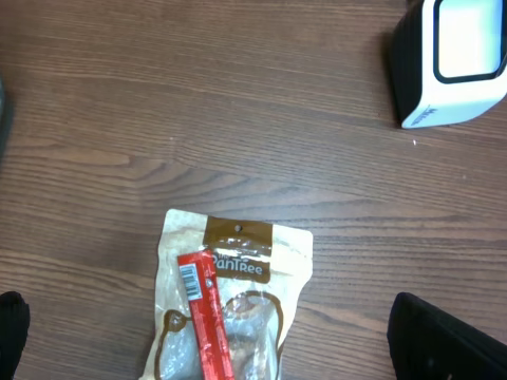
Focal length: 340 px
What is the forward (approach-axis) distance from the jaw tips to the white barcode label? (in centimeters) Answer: 19.0
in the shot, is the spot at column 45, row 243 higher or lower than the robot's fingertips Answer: higher
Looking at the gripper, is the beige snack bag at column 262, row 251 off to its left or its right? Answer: right
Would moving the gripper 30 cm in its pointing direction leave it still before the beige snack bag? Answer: no
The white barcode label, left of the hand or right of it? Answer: left
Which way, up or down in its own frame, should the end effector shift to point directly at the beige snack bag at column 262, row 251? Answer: down
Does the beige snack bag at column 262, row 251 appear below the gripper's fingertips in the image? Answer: no
